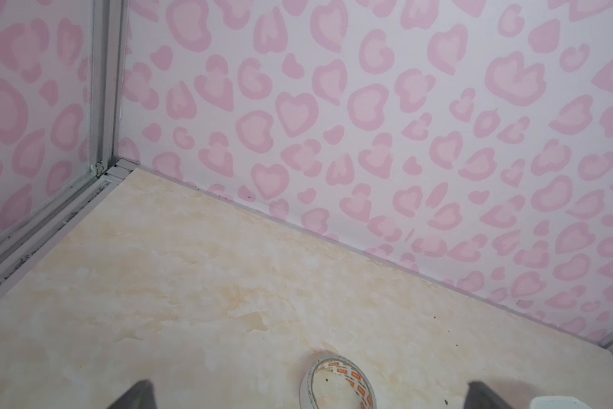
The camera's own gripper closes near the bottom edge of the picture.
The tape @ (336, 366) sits 13.8 inches from the gripper's fingertips.
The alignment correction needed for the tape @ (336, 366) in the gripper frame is 1.7 inches to the right and 10.4 inches down.
